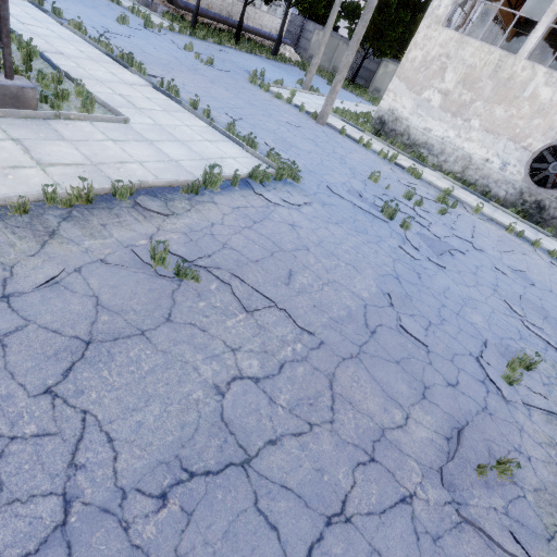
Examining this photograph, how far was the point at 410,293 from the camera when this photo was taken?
24.9 ft

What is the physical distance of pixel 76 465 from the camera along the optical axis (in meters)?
2.80

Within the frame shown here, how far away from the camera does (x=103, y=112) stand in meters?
9.02

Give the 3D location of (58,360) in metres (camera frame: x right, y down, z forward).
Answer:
(-2.31, 0.86, 3.46)

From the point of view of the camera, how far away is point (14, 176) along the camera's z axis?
5.57 metres

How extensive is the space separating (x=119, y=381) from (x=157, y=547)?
1595 millimetres

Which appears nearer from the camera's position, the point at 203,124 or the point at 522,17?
the point at 203,124

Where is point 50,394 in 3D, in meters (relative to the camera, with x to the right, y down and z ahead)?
(-2.20, 1.12, 3.17)

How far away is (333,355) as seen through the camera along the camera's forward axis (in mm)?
5136

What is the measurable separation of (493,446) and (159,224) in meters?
6.18

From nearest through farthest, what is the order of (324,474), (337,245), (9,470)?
1. (9,470)
2. (324,474)
3. (337,245)

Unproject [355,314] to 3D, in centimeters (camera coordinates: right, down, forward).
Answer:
(133, 66, 616)

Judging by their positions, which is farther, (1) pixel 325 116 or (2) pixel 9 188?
(1) pixel 325 116

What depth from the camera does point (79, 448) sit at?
291 cm

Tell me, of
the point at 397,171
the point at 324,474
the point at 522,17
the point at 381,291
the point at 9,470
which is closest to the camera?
the point at 9,470

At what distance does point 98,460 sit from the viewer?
2893 millimetres

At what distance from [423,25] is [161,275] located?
789 inches

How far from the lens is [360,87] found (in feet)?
136

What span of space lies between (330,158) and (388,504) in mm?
12229

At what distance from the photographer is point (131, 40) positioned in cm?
1701

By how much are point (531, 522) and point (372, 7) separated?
59.0 ft

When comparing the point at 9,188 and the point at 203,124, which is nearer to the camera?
the point at 9,188

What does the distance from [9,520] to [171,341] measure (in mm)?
2209
